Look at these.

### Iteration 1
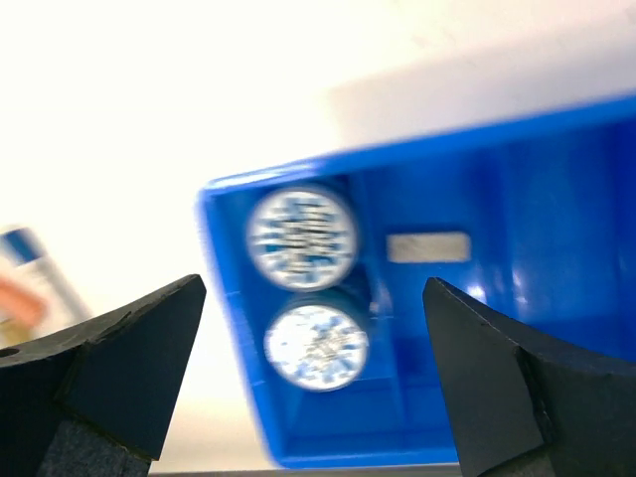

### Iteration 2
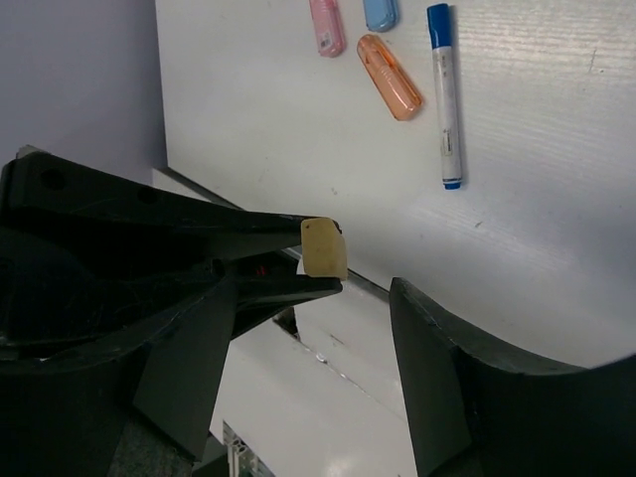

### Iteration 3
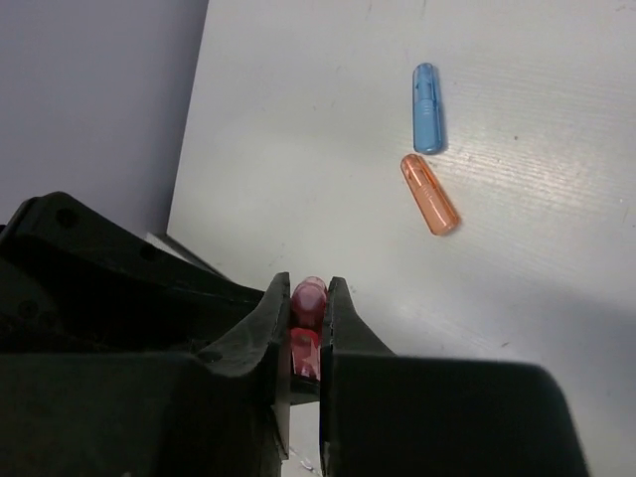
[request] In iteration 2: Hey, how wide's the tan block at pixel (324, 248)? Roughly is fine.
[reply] 2 centimeters
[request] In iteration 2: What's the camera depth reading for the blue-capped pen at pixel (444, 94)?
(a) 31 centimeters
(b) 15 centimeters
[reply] (a)
